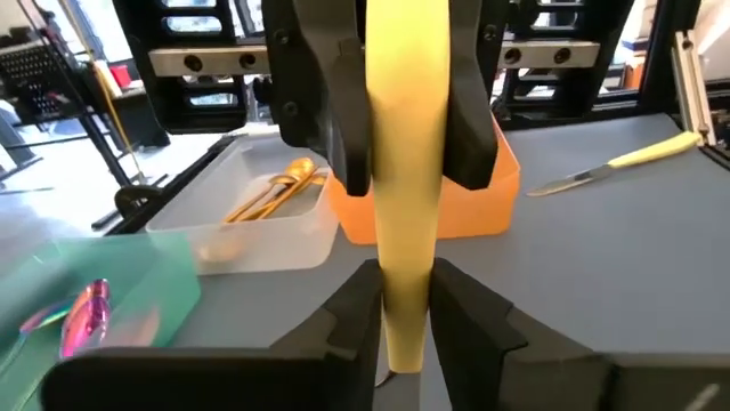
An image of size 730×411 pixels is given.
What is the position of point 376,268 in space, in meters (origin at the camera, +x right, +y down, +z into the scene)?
(0.002, 0.015, 0.096)

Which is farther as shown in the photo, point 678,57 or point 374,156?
point 678,57

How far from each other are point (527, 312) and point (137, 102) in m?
2.320

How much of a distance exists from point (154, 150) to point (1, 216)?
123.7 cm

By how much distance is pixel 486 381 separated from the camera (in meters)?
0.064

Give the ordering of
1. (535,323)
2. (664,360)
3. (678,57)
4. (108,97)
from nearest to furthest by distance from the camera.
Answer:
(664,360) → (535,323) → (678,57) → (108,97)

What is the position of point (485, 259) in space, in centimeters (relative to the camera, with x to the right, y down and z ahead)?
(10.8, 4.7, 34.2)

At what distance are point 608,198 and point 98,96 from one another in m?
2.356

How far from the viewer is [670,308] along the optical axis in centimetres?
26.5

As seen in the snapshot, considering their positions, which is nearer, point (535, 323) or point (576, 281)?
point (535, 323)

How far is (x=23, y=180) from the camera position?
341.0cm

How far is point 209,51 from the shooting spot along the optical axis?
0.135m

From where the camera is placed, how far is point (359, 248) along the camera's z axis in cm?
38.8

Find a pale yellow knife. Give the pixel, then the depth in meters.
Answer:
(402,171), 0.079 meters

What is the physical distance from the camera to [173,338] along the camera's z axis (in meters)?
0.327

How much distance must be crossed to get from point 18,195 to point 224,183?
400.3cm

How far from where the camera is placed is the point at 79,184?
3.248 meters

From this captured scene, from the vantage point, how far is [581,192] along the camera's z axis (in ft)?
1.313
